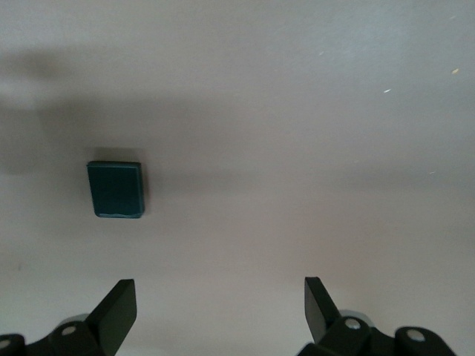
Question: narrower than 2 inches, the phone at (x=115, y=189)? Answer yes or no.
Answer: no

